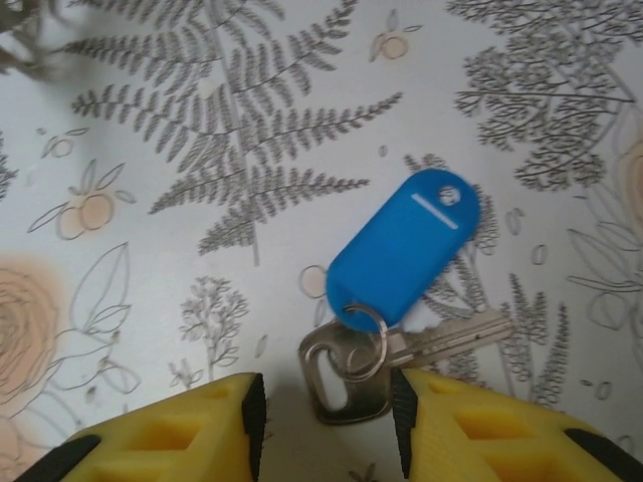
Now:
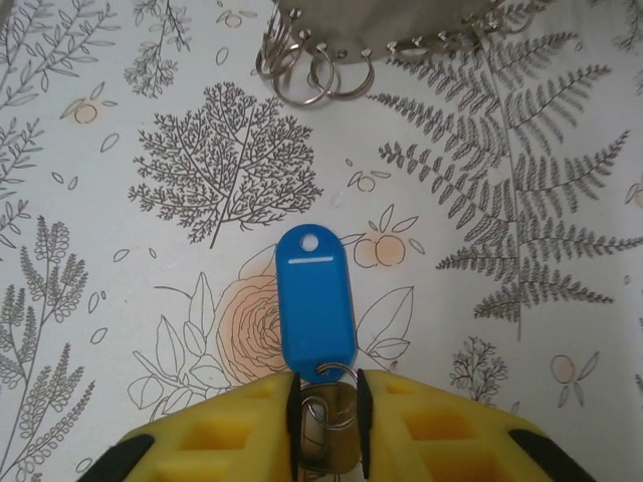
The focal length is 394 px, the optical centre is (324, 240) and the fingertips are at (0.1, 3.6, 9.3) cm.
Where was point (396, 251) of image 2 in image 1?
[103, 210]
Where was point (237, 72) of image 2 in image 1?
out of view
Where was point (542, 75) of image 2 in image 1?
out of view
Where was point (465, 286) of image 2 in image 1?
[185, 223]
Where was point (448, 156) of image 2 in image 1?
[150, 83]
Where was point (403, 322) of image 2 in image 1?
[120, 286]
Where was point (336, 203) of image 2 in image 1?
[32, 180]
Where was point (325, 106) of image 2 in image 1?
[7, 81]
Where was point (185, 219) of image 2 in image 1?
out of view
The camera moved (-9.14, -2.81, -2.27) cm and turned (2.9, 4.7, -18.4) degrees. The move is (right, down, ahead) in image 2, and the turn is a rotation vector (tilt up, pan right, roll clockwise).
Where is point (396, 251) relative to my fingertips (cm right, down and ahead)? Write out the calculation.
Match in image 1: (103, 210)
Lens distortion: small
Corrected for the turn = (103, 210) rotated by (-2.9, -4.7, 18.4) degrees = (80, 152)
Shift in x = 80 - 396 = -316 px
Pixels from centre = 80 - 324 = -244 px
Depth = (focal length * move right - pixels from centre * move ahead) / shift = (394 * (-9.14) - (-244) * (-2.27)) / (-316) = (-3601.16 - 553.88) / (-316) = -4155.04 / (-316) = 13.1 cm
Right of the camera = (x - centre x) * depth / focal length = (396 - 324) * 13.1 / 394 = 2.4 cm
Down from the camera = (y - centre y) * depth / focal length = (251 - 240) * 13.1 / 394 = 0.4 cm
From the fingertips = (right, down, depth) - fingertips = (2.4, 0.4, 13.1) - (0.1, 3.6, 9.3) = (2.3, -3.2, 3.8) cm
Would the fingertips close on that exact spot? no
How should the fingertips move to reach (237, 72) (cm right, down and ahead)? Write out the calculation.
Match in image 1: out of view, so can't triangulate
Estimated depth: about 14.4 cm
Right of the camera = (x - centre x) * depth / focal length = (237 - 324) * 14.4 / 394 = -3.2 cm
Down from the camera = (y - centre y) * depth / focal length = (72 - 240) * 14.4 / 394 = -6.1 cm
From the fingertips = (right, down, depth) - fingertips = (-3.2, -6.1, 14.4) - (0.1, 3.6, 9.3) = (-3.3, -9.7, 5.1) cm
Would the fingertips close on that exact spot? no
